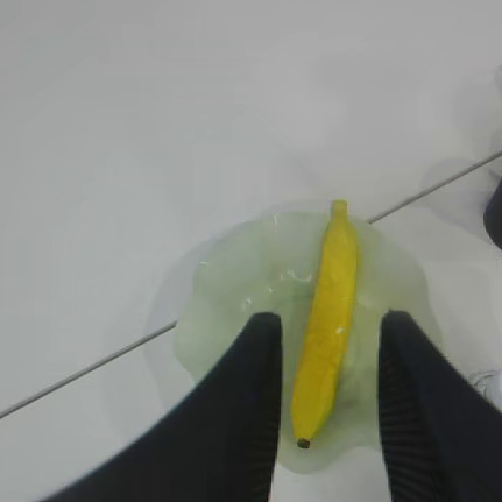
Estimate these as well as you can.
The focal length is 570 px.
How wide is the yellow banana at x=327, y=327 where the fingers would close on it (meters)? Approximately 0.037 metres.
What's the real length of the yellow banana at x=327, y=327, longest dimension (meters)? My estimate is 0.186 metres.
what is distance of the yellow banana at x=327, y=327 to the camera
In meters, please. About 0.493 metres.
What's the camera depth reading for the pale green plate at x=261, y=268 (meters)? That's 0.534 metres.
